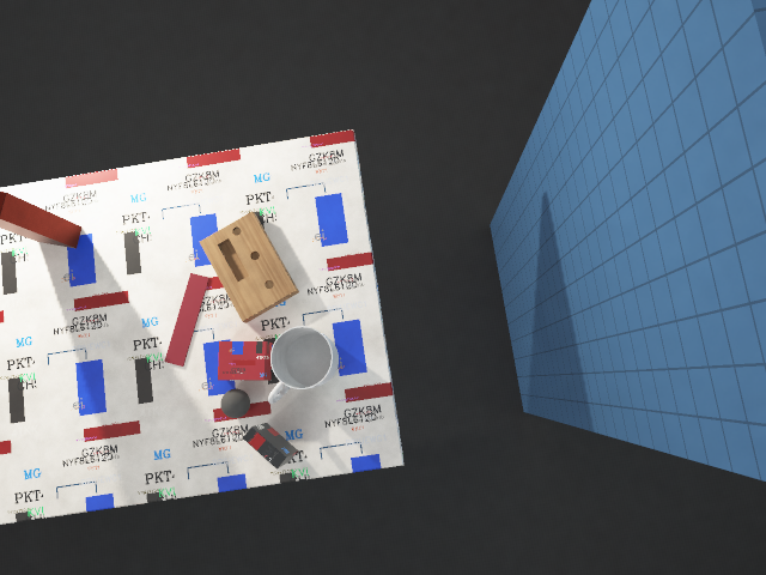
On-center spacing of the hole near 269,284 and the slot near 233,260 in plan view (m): 0.069 m
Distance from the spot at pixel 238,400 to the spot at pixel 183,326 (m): 0.155 m
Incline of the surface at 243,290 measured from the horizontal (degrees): 0°
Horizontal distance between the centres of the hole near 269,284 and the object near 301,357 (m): 0.129 m
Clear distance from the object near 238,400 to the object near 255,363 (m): 0.013 m
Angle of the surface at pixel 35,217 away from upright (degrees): 0°
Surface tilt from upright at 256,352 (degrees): 90°
